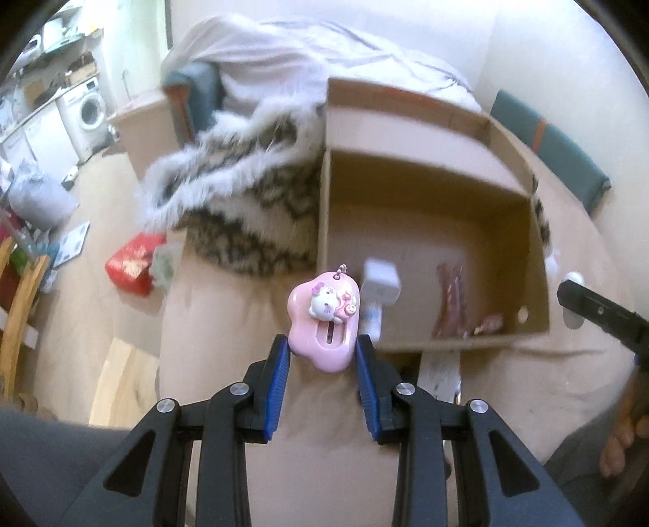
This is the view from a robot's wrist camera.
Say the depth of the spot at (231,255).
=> 0.297 m
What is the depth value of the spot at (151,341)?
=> 0.669 m
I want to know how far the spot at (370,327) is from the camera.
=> 0.262 m
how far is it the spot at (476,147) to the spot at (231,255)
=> 0.391 m
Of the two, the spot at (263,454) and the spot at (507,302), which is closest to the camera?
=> the spot at (263,454)
